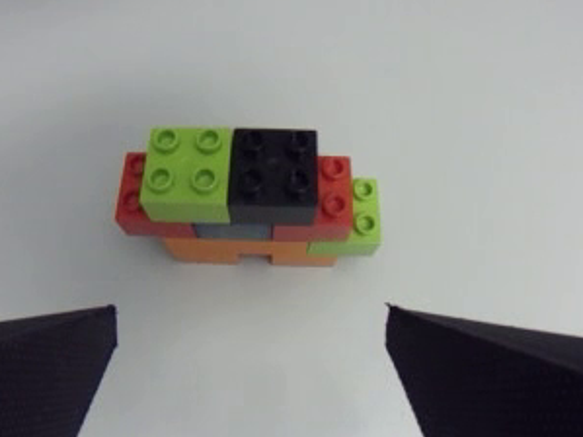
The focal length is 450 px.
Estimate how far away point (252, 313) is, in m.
0.213
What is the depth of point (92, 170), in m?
0.246
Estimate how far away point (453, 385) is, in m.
0.075
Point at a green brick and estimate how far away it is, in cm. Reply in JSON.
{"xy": [190, 149], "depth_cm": 16.3}
